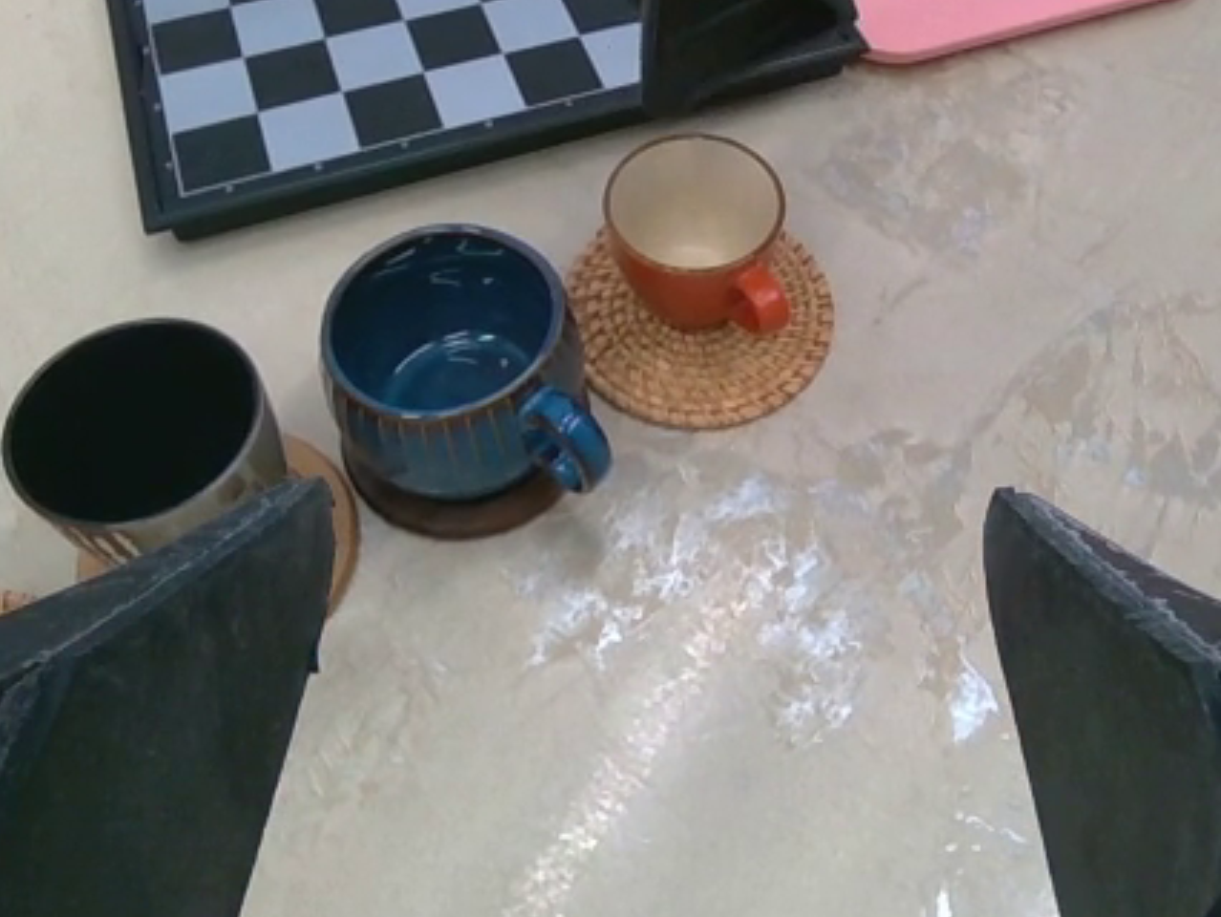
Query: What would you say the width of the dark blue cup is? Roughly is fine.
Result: Approximately 79 mm.
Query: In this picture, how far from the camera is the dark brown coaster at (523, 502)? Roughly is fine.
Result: 390 mm or so.
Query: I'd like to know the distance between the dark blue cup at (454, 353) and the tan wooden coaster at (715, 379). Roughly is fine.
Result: Roughly 97 mm in a straight line.
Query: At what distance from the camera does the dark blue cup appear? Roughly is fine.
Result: Somewhere near 410 mm.
